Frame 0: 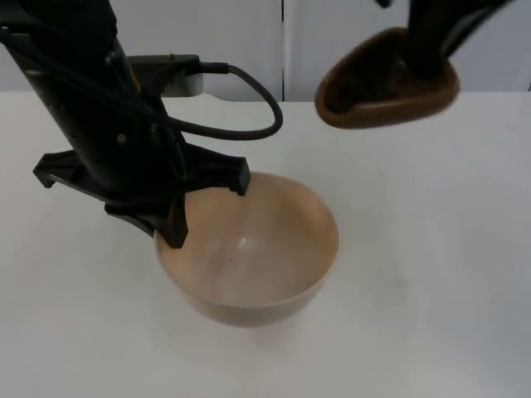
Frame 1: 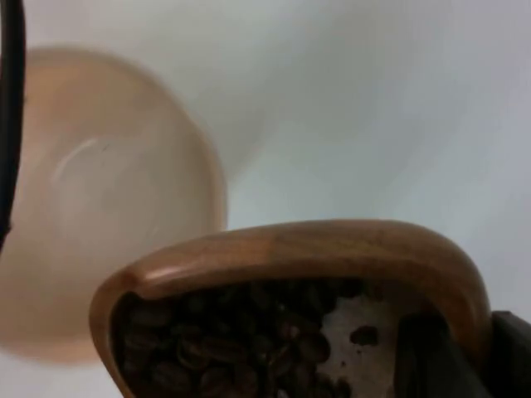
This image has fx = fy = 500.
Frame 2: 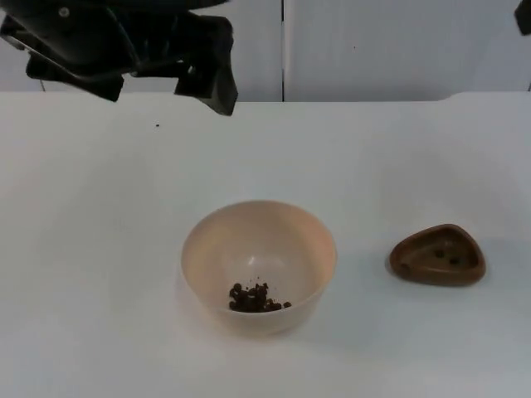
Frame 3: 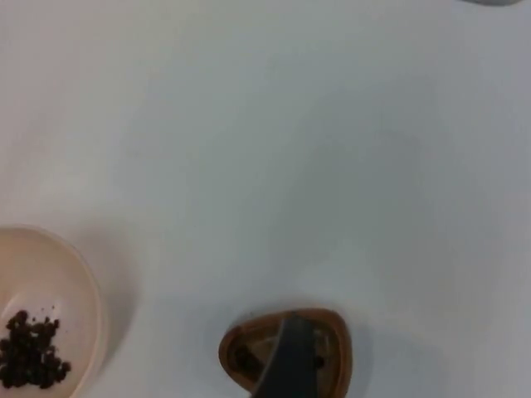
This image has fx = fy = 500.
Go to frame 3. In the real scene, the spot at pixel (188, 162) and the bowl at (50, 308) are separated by 160 millimetres, point to point.
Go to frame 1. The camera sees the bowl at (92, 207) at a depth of 349 millimetres.
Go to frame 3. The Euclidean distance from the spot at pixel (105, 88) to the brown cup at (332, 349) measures 303 millimetres.
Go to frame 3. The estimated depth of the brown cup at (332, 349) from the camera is 357 millimetres.
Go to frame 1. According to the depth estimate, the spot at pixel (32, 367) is 364 millimetres from the camera.
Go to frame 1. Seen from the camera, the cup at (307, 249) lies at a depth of 111 millimetres.
